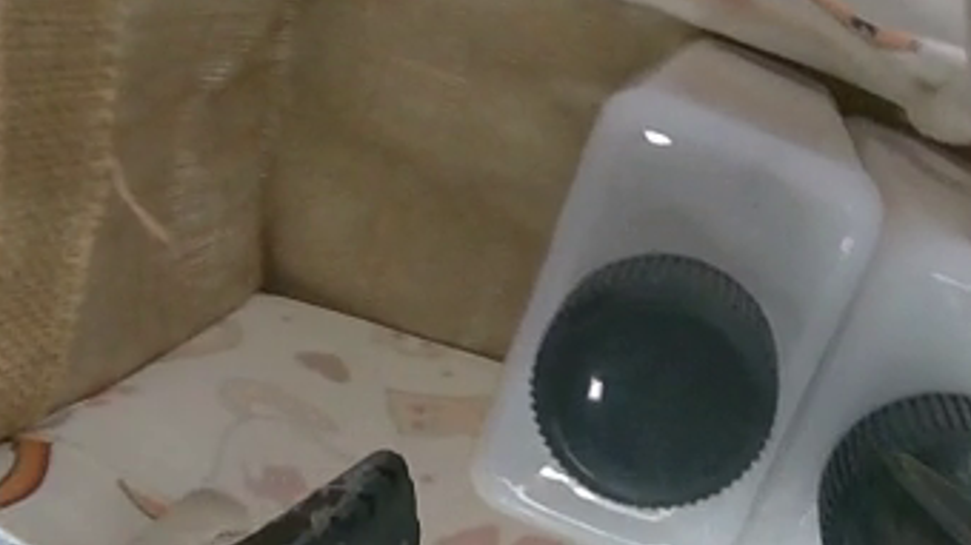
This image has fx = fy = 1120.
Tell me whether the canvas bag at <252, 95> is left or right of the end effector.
Left.

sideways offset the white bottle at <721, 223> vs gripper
1.1 cm to the right.

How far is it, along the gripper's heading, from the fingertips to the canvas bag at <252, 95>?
~16.4 cm.

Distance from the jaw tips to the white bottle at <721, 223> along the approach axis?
~3.6 cm.

